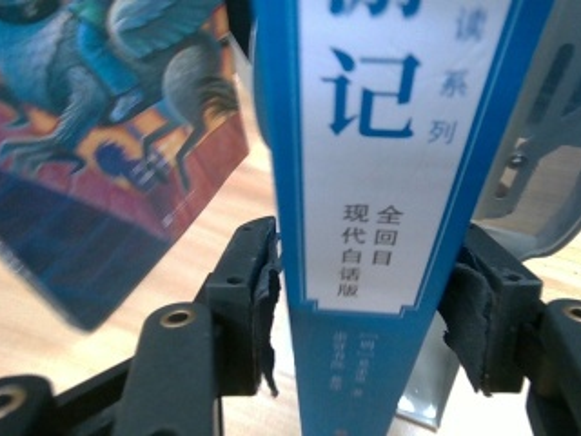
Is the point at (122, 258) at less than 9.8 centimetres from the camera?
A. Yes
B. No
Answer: B
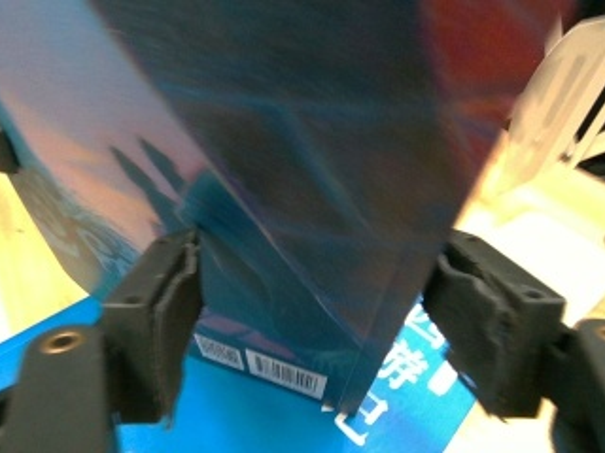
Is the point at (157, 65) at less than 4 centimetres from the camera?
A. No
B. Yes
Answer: A
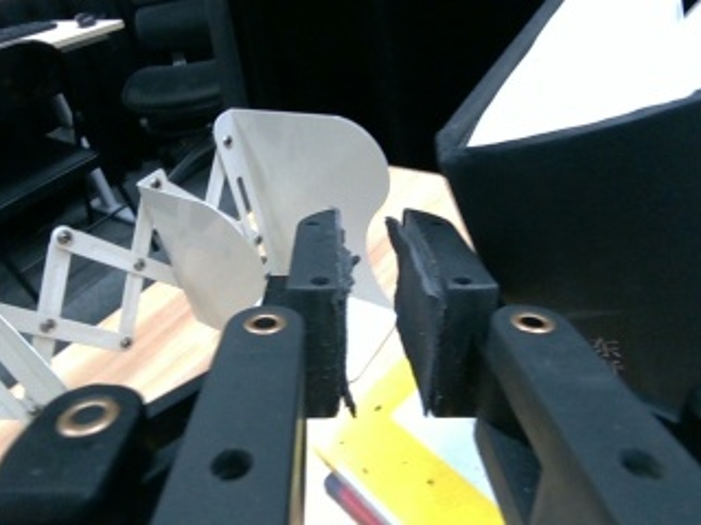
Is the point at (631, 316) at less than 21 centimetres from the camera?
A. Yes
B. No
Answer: A
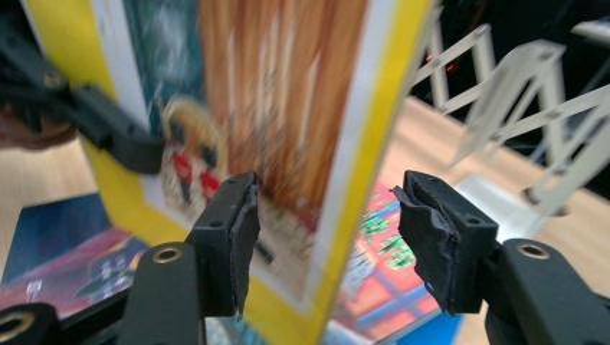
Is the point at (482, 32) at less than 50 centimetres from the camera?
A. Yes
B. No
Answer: A
